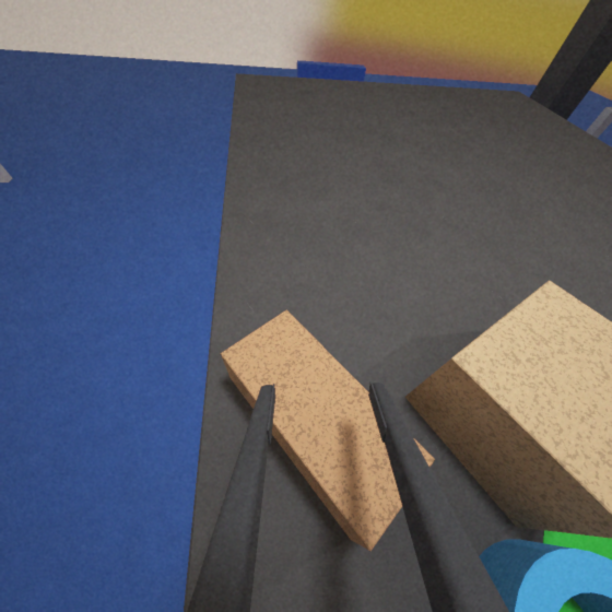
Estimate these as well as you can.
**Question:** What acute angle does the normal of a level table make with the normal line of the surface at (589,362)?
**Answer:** 0 deg

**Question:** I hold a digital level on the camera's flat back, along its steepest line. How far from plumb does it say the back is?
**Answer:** 54 deg

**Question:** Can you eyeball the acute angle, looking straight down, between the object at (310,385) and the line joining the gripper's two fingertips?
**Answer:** 49 deg

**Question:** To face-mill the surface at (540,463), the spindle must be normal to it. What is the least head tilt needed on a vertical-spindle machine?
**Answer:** 90 deg

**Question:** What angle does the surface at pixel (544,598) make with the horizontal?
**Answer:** 0 deg

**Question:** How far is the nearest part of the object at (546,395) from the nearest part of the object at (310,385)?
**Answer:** 4 centimetres

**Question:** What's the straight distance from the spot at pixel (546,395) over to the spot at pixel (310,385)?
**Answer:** 16 centimetres

